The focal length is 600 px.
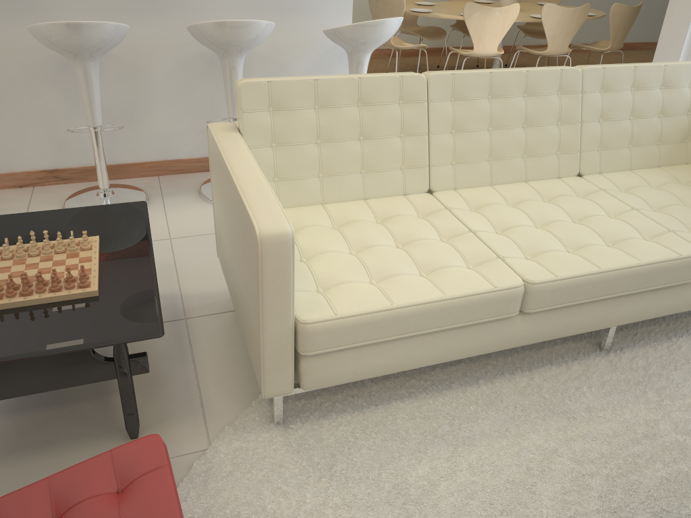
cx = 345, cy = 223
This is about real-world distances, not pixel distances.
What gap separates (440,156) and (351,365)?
107 centimetres

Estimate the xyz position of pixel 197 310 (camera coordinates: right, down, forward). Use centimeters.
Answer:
(-62, 36, 249)

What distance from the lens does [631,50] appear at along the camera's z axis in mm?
8322

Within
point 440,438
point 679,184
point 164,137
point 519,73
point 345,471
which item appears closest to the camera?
point 345,471

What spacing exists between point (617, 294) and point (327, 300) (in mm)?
1068

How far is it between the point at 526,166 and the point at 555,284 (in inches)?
33.4

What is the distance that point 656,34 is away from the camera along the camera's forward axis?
8413 mm

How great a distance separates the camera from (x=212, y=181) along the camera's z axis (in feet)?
7.83

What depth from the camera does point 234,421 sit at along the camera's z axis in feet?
6.40

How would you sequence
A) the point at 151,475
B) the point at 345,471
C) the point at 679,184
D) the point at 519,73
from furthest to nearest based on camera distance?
the point at 679,184 > the point at 519,73 > the point at 345,471 > the point at 151,475

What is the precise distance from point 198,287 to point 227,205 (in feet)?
2.35

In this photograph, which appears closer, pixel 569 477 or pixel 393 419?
pixel 569 477

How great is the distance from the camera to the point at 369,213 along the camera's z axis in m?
2.37

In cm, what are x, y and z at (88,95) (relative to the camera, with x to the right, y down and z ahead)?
(-130, -65, 301)

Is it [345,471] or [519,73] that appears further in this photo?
[519,73]

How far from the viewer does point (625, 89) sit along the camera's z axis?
9.22 feet

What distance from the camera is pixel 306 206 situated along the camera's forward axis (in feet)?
7.81

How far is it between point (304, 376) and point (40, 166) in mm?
2450

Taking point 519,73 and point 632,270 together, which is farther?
point 519,73

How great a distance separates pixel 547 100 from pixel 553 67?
0.48ft

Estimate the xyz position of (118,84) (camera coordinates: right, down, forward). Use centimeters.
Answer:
(-129, -79, 341)

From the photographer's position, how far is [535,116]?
2669 millimetres

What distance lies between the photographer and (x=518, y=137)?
266 cm
